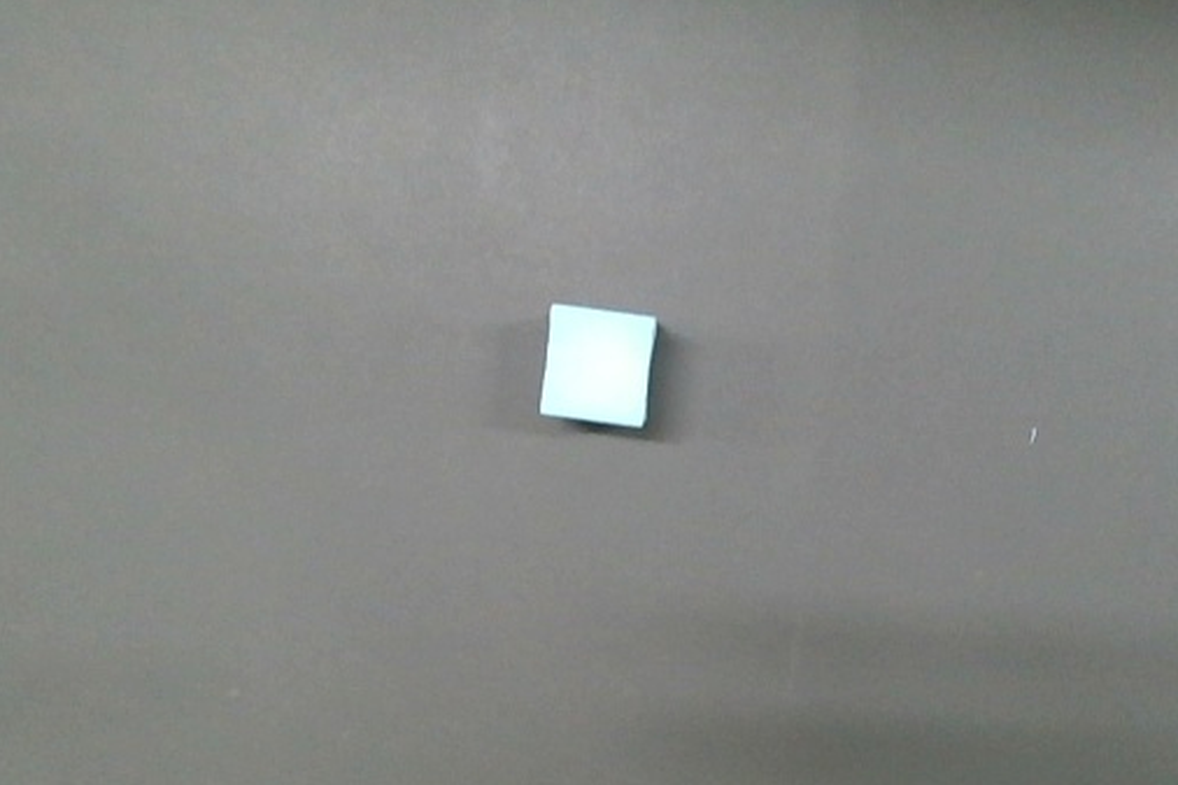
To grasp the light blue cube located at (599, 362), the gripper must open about 0.056 m.
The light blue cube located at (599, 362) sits 0.504 m from the camera.
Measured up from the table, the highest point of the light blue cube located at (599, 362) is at 0.062 m.
